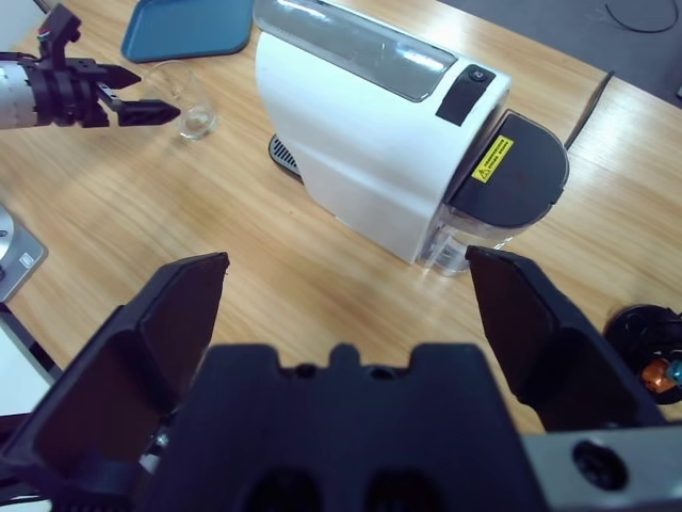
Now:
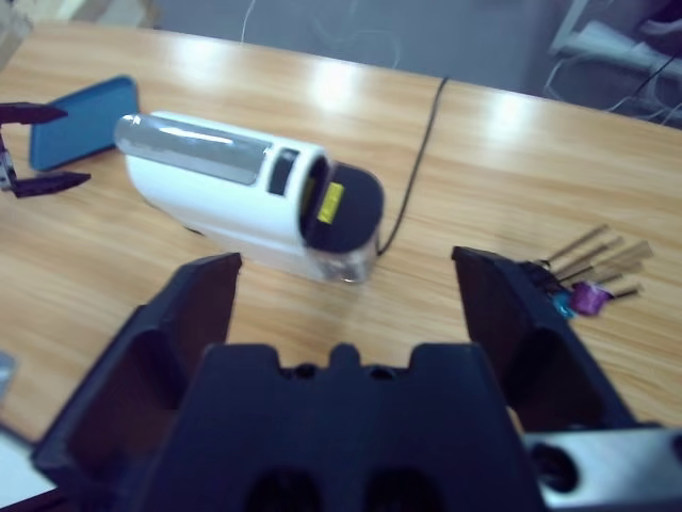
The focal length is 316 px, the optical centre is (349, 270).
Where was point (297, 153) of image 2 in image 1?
[491, 76]
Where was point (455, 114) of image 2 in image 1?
[614, 115]
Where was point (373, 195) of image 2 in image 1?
[555, 164]
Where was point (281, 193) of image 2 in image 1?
[458, 122]
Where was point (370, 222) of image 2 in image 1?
[542, 198]
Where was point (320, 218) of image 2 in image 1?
[475, 175]
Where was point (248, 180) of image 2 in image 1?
[417, 96]
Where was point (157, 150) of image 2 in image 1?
[304, 33]
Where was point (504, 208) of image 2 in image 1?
[652, 239]
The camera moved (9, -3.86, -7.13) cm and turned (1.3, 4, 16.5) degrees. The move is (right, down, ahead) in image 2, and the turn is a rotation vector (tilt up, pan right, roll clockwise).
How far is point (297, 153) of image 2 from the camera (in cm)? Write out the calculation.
Same point in image 1: (491, 76)
Lens distortion: small
Corrected for the turn = (491, 76) rotated by (-1.3, -4, -16.5) degrees = (407, 62)
Shift in x = 407 - 297 = 110 px
Pixels from centre = 407 - 349 = 58 px
Depth = (focal length · move right - pixels from centre · move ahead) / shift = (316 · 9 - 58 · (-7.13)) / 110 = (2844 - (-413.54)) / 110 = 3257.54 / 110 = 29.6 cm
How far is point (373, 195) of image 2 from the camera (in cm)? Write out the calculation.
Same point in image 1: (555, 164)
Lens distortion: small
Corrected for the turn = (555, 164) rotated by (-1.3, -4, -16.5) degrees = (488, 127)
Shift in x = 488 - 373 = 115 px
Pixels from centre = 488 - 349 = 139 px
Depth = (focal length · move right - pixels from centre · move ahead) / shift = (316 · 9 - 139 · (-7.13)) / 115 = (2844 - (-991.07)) / 115 = 3835.07 / 115 = 33.3 cm
